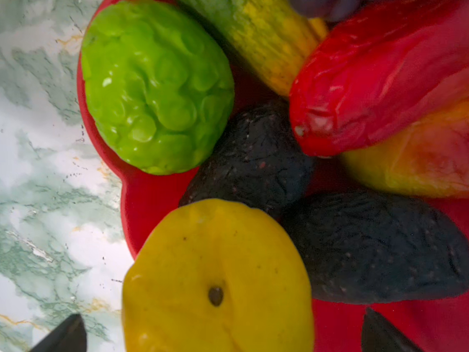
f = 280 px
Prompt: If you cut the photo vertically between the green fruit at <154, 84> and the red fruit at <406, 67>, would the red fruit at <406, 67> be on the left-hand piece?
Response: No

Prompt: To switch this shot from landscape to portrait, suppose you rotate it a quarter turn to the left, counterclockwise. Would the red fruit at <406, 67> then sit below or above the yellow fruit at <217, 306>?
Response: Above

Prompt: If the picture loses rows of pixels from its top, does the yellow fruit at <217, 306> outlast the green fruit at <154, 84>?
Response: Yes

